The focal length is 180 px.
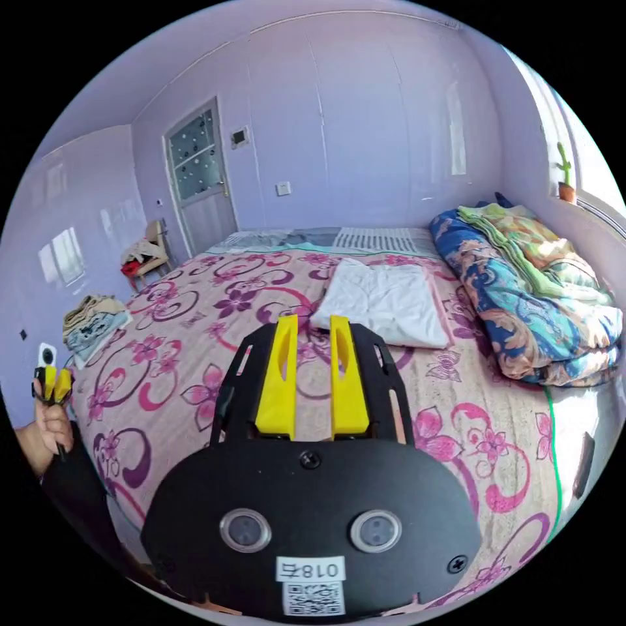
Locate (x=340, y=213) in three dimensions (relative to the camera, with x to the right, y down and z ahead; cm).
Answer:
(18.3, -75.5, 119.0)

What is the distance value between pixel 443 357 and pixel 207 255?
4.182 ft

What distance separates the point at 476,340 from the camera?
1.047 ft

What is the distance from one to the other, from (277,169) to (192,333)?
1.33m

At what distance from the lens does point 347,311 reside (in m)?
0.43

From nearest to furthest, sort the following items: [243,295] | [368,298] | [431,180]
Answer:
[368,298] < [243,295] < [431,180]

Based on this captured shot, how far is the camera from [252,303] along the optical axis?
52.1 cm

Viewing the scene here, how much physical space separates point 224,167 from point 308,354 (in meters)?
1.76

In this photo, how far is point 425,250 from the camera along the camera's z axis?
791 millimetres

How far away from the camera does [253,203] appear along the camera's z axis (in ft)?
4.33

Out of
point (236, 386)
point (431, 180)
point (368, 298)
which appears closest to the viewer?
point (236, 386)

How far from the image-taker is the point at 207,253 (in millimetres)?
1067

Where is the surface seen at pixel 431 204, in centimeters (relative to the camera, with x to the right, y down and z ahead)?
(78.3, -76.6, 94.5)

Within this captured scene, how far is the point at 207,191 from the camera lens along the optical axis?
4.394 ft

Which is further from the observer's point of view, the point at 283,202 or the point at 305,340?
the point at 283,202

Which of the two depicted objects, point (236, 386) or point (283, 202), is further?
point (283, 202)

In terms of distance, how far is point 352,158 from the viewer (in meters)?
0.93

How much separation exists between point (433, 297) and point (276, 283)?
487 millimetres

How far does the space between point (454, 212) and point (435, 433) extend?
1088 mm

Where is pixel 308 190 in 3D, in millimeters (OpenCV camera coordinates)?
(-47, -934, 1148)

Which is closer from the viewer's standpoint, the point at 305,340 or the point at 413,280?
the point at 305,340

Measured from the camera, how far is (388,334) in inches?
14.33

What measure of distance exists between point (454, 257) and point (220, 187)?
1.84 metres
